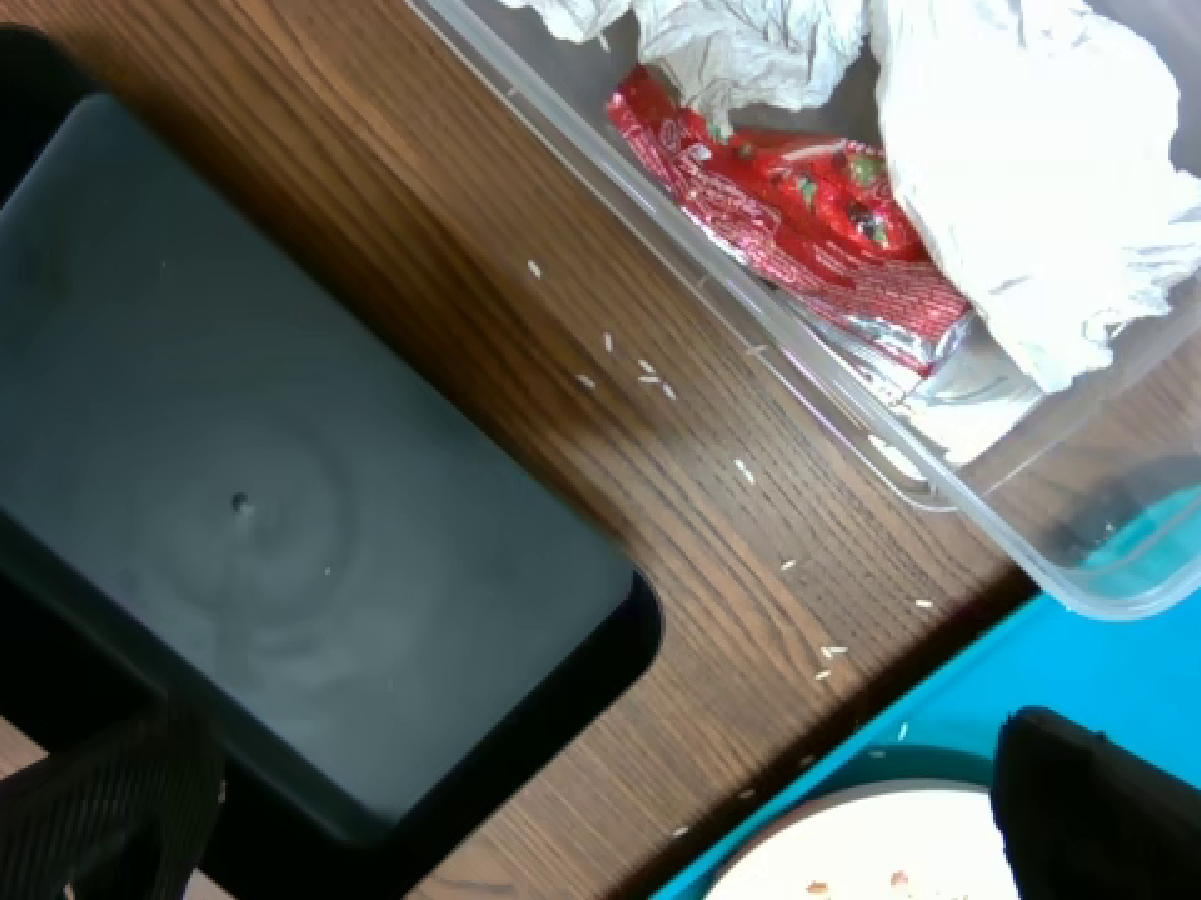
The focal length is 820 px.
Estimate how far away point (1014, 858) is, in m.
0.093
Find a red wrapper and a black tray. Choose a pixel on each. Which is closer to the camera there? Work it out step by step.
Red wrapper: pixel (784, 196), depth ~ 23.5 cm
Black tray: pixel (66, 678), depth ~ 29.9 cm
Comparison: 23.5 < 29.9
Closer: red wrapper
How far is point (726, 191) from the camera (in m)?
0.231
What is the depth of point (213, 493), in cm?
29.3
